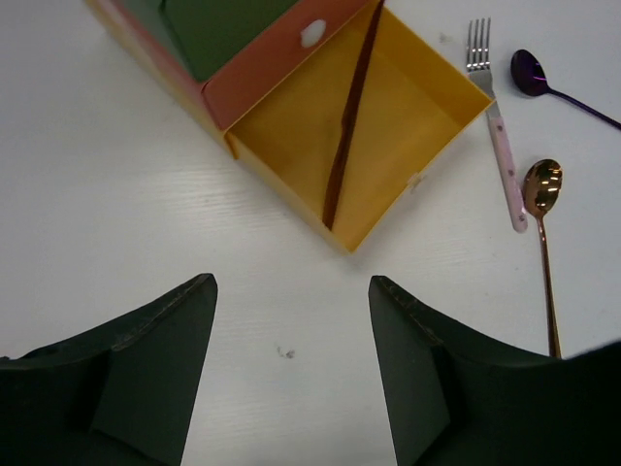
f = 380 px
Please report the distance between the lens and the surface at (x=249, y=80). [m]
0.260 meters
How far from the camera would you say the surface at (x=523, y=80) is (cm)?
37.4 centimeters
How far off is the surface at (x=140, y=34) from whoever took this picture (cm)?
23.8 centimeters
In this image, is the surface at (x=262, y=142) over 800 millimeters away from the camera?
no
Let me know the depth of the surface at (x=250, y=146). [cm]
36.8 centimeters
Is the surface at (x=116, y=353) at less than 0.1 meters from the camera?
yes
